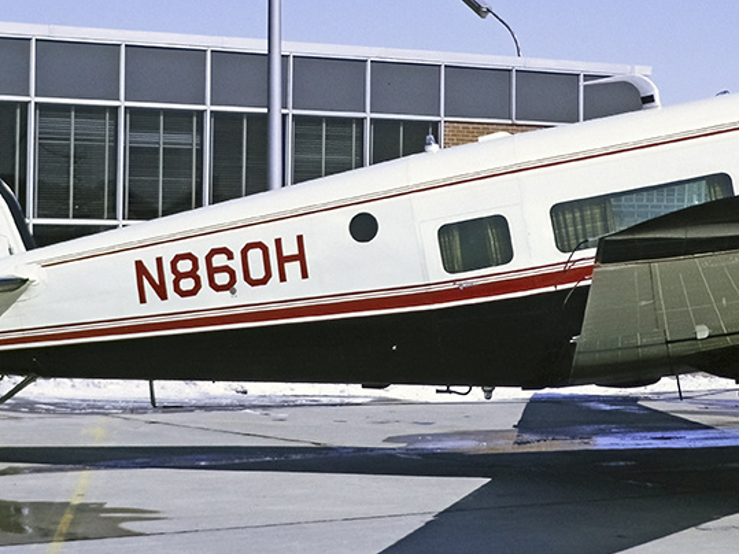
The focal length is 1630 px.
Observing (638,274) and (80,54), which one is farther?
(80,54)

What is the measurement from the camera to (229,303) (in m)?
13.8

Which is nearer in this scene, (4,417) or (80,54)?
(4,417)

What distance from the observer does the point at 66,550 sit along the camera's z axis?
10928 mm

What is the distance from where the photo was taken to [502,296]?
43.4 feet

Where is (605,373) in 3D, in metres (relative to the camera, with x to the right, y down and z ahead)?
(1.82, 0.75, 12.52)

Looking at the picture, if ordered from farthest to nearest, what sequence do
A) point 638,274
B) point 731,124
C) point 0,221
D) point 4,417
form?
1. point 4,417
2. point 0,221
3. point 731,124
4. point 638,274

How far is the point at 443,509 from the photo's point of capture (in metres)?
12.6

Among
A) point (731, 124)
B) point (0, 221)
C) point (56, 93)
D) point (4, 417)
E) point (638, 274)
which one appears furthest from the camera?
point (56, 93)

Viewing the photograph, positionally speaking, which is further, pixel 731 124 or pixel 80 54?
pixel 80 54

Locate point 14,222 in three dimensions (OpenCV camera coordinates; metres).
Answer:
(-3.48, -0.54, 16.32)

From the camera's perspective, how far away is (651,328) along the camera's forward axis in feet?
38.0

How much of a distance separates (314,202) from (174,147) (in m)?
20.0

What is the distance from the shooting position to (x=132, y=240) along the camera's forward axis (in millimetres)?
14134

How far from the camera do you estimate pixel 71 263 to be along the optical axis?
1425cm

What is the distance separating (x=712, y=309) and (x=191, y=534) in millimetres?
3993

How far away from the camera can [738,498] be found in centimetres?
1290

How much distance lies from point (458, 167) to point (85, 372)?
3721mm

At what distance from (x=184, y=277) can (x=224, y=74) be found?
65.7 ft

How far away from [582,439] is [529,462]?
2003 mm

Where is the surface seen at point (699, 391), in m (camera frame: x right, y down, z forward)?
(4.71, 1.64, 23.00)

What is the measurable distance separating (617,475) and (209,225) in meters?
4.18

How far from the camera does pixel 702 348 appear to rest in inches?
483
